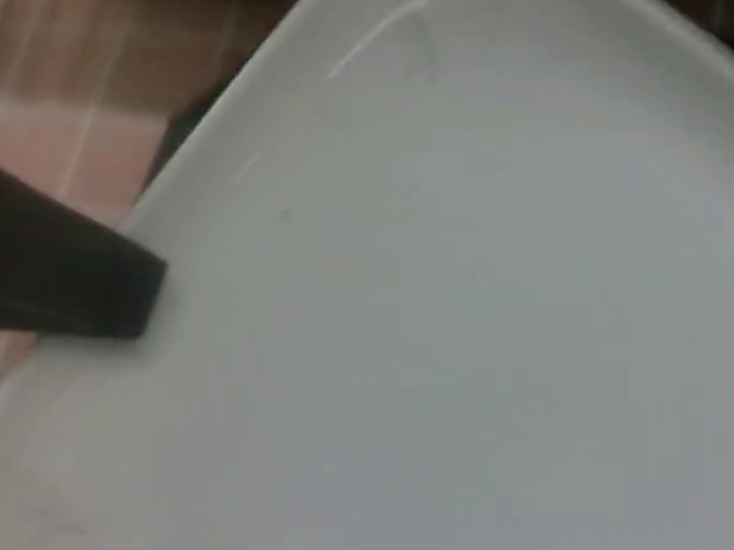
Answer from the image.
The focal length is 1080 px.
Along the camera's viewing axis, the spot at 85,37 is 48 centimeters out.
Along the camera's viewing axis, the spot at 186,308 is 30 centimeters out.
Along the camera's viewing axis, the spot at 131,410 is 30 centimeters out.
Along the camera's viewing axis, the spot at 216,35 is 46 centimeters out.
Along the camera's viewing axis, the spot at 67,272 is 27 centimeters out.
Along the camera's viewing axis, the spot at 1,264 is 26 centimeters out.
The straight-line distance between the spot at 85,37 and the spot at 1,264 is 25 centimeters.
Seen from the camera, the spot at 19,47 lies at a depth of 49 centimeters.
